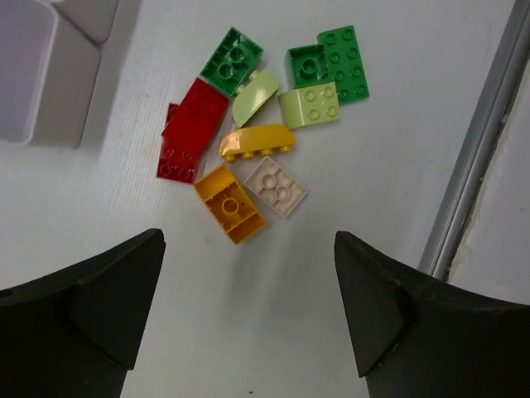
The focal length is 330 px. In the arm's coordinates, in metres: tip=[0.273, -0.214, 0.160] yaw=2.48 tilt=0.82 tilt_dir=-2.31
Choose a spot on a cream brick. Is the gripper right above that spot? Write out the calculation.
Cream brick: at (277, 186)
Where the gripper would land: (242, 213)
Offset right in the image: about 0.030 m
Offset up in the image: about 0.021 m
Image right, in the arm's axes = (cos(yaw), sin(yaw)) = (cos(2.48), sin(2.48)) = (-0.789, 0.614)
Image up, in the arm's axes = (-sin(yaw), cos(yaw)) = (-0.614, -0.789)
Move = offset right * image right + offset up * image up = 0.030 * (-0.789, 0.614) + 0.021 * (-0.614, -0.789) = (-0.037, 0.002) m
New position = tip + move = (0.273, -0.214) + (-0.037, 0.002) = (0.236, -0.212) m
Length of the move = sqrt((-0.037)^2 + 0.002^2) = 0.037 m
Lined up (within 0.02 m)? 0.037 >= 0.02, so no
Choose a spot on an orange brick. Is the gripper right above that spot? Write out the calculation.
Orange brick: at (229, 203)
Where the gripper would land: (242, 213)
Offset right in the image: about -0.010 m
Offset up in the image: about 0.008 m
Image right, in the arm's axes = (cos(yaw), sin(yaw)) = (cos(2.48), sin(2.48)) = (-0.789, 0.614)
Image up, in the arm's axes = (-sin(yaw), cos(yaw)) = (-0.614, -0.789)
Move = offset right * image right + offset up * image up = -0.010 * (-0.789, 0.614) + 0.008 * (-0.614, -0.789) = (0.003, -0.012) m
New position = tip + move = (0.273, -0.214) + (0.003, -0.012) = (0.276, -0.226) m
Length of the move = sqrt(0.003^2 + (-0.012)^2) = 0.012 m
Lined up (within 0.02 m)? 0.012 < 0.02, so yes
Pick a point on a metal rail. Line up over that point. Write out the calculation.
Metal rail: at (476, 157)
Where the gripper would land: (242, 213)
Offset right in the image: about 0.226 m
Offset up in the image: about 0.049 m
Image right, in the arm's axes = (cos(yaw), sin(yaw)) = (cos(2.48), sin(2.48)) = (-0.789, 0.614)
Image up, in the arm's axes = (-sin(yaw), cos(yaw)) = (-0.614, -0.789)
Move = offset right * image right + offset up * image up = 0.226 * (-0.789, 0.614) + 0.049 * (-0.614, -0.789) = (-0.208, 0.100) m
New position = tip + move = (0.273, -0.214) + (-0.208, 0.100) = (0.065, -0.114) m
Length of the move = sqrt((-0.208)^2 + 0.100^2) = 0.231 m
Lined up before the move (within 0.02 m)? 0.231 >= 0.02, so no
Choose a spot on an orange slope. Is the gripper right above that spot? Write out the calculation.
Orange slope: at (258, 141)
Where the gripper would land: (242, 213)
Offset right in the image: about 0.013 m
Offset up in the image: about 0.058 m
Image right, in the arm's axes = (cos(yaw), sin(yaw)) = (cos(2.48), sin(2.48)) = (-0.789, 0.614)
Image up, in the arm's axes = (-sin(yaw), cos(yaw)) = (-0.614, -0.789)
Move = offset right * image right + offset up * image up = 0.013 * (-0.789, 0.614) + 0.058 * (-0.614, -0.789) = (-0.046, -0.038) m
New position = tip + move = (0.273, -0.214) + (-0.046, -0.038) = (0.227, -0.252) m
Length of the move = sqrt((-0.046)^2 + (-0.038)^2) = 0.060 m
Lined up (within 0.02 m)? 0.060 >= 0.02, so no
